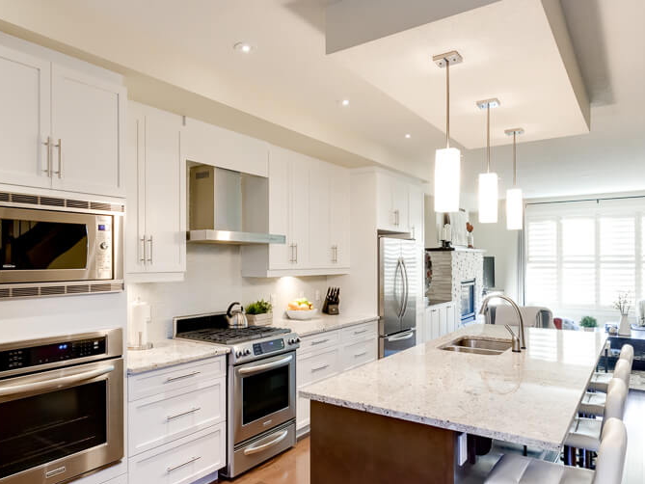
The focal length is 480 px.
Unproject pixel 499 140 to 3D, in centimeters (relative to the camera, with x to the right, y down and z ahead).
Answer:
(124, -71, 354)

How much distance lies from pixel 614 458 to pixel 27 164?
98.8 inches

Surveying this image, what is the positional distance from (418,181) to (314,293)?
2070 mm

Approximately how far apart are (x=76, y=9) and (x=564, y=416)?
265 centimetres

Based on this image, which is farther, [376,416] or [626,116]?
[626,116]

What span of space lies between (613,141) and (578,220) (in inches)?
180

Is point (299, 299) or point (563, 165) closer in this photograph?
point (299, 299)

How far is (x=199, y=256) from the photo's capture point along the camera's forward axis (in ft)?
12.0

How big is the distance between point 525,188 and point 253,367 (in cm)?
634

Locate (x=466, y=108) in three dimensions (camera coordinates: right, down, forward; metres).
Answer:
(0.80, -0.75, 2.82)

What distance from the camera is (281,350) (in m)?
3.41

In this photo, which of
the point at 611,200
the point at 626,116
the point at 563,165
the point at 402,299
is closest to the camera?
the point at 626,116

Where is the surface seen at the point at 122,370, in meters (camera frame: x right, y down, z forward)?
(-1.01, 0.65, 2.35)

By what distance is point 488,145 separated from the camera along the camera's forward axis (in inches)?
128

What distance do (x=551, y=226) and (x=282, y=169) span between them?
6.94 m

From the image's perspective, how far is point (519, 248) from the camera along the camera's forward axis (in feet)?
31.2

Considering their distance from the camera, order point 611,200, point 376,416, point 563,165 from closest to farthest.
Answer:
point 376,416
point 563,165
point 611,200

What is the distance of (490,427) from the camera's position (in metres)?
1.61

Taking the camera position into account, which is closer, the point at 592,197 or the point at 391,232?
the point at 391,232

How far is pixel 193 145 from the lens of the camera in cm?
321

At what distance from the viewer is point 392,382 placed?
2.21 meters

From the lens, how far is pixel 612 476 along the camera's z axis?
163cm

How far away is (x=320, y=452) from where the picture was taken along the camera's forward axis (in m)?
2.07
